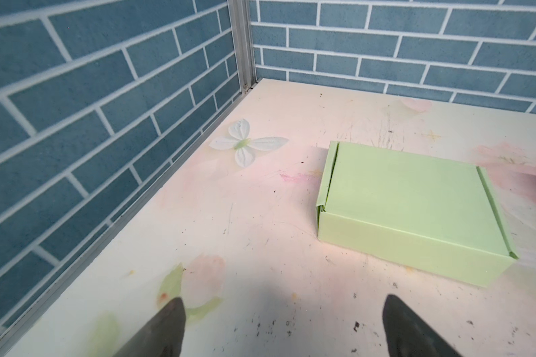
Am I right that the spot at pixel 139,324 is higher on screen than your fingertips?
No.
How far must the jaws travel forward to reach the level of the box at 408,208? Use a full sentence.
The forward distance from the fingertips along the tool axis to the box at 408,208 is 11.0 cm.
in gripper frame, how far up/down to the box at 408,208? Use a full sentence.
The TCP, moving up or down in the tool frame to center on the box at 408,208, needs to go 3.1 cm down.
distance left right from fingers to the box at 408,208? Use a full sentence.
The left/right displacement of the box at 408,208 relative to the tool tip is 11.8 cm right.
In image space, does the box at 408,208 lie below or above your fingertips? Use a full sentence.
In the camera image, the box at 408,208 is above the fingertips.
